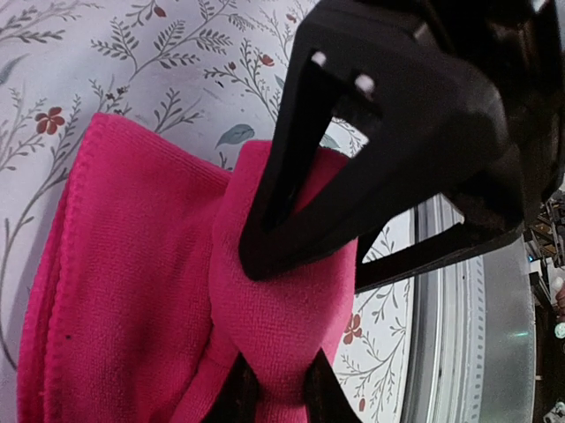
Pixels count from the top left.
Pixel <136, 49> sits 13.4 centimeters from the camera.
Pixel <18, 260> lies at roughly 7.9 centimeters from the camera.
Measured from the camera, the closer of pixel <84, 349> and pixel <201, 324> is pixel <84, 349>.
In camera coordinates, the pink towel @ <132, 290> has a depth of 9.0 centimeters.
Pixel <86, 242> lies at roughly 8.4 centimeters from the camera.
